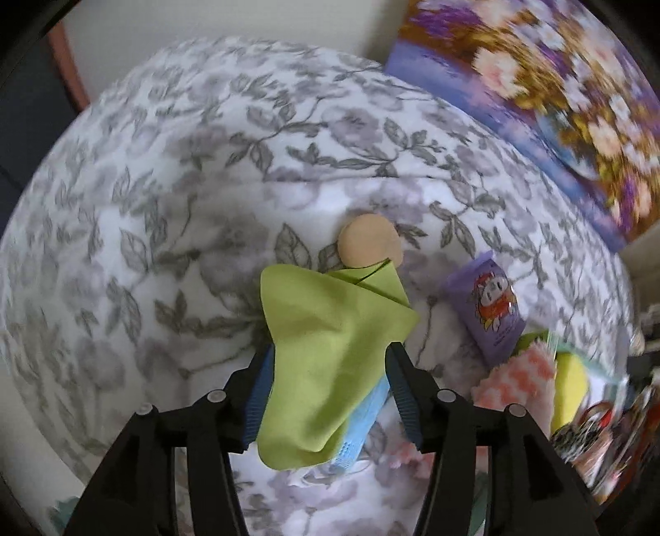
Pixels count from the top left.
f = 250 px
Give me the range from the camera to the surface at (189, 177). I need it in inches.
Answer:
7.8 inches
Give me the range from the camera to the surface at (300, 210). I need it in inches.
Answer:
7.8 inches
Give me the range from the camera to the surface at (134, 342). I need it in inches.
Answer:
6.1 inches
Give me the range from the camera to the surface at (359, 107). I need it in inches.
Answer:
9.7 inches
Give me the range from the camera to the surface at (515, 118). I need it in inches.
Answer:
9.4 inches
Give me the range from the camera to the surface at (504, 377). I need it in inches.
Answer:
5.9 inches
